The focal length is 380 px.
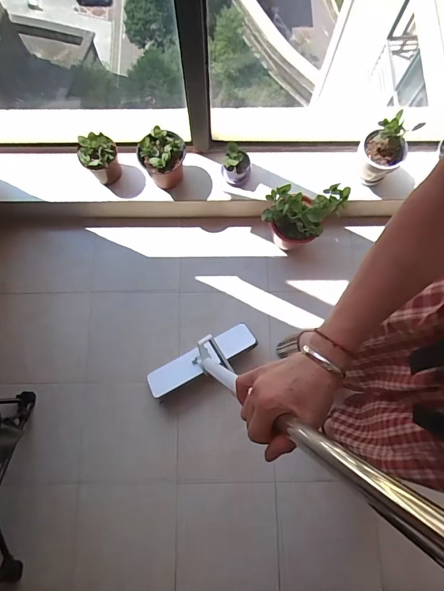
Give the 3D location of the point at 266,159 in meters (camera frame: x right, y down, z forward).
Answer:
(0.148, -0.458, 1.266)

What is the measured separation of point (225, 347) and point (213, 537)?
559mm

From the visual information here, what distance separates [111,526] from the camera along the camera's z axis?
1.123 meters

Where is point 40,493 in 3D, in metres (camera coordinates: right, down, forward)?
(-0.527, 0.574, 1.092)

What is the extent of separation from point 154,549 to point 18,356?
725 mm

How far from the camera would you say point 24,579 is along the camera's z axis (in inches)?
41.55

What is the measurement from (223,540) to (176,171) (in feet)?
3.621

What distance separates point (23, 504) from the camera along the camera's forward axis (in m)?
1.073

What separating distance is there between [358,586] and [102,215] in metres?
1.373

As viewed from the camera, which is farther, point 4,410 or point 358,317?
point 4,410

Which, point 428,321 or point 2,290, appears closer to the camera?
point 428,321

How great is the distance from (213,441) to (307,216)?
2.412ft

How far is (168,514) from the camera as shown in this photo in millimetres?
1135

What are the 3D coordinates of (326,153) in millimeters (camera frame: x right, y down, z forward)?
(348, -474, 1252)

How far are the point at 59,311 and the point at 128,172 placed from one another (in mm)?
517

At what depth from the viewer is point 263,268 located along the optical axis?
1.296m

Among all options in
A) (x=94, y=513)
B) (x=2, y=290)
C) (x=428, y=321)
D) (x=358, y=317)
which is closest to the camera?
(x=358, y=317)

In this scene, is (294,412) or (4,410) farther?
(4,410)

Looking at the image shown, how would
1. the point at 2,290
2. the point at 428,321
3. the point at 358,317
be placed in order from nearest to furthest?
the point at 358,317 → the point at 428,321 → the point at 2,290

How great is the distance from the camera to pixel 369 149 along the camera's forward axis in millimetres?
1130

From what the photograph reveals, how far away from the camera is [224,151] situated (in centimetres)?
121.9

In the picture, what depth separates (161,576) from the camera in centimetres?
109.4

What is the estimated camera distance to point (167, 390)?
3.687ft
